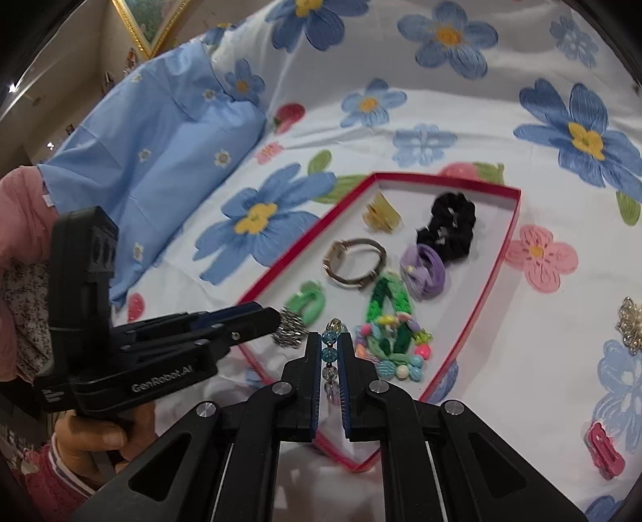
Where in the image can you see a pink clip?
(604,451)

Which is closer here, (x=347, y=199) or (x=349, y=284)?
(x=349, y=284)

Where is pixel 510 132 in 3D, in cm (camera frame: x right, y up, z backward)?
(28.8, 22.4, -25.6)

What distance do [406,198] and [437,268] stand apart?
140 mm

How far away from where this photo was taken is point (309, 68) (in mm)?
413

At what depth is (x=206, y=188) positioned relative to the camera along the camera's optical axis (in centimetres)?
53.9

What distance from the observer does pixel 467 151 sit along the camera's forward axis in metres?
0.283

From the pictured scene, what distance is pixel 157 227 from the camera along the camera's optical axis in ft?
1.584

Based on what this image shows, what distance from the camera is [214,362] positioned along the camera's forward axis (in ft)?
0.355

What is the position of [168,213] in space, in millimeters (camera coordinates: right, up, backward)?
(-382, 151, -497)

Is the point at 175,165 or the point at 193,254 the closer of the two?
the point at 193,254

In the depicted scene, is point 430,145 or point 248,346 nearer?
point 248,346

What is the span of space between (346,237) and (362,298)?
9.6cm

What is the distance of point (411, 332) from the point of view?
17.4 cm

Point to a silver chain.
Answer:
[289, 331]

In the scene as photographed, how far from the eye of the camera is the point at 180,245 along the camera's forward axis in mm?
475

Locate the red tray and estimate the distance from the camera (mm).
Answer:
[461, 294], 183 mm

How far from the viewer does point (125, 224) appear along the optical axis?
0.463m

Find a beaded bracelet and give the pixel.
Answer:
[329,355]

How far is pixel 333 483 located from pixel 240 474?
104 millimetres

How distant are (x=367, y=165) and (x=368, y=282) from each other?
9.21 inches
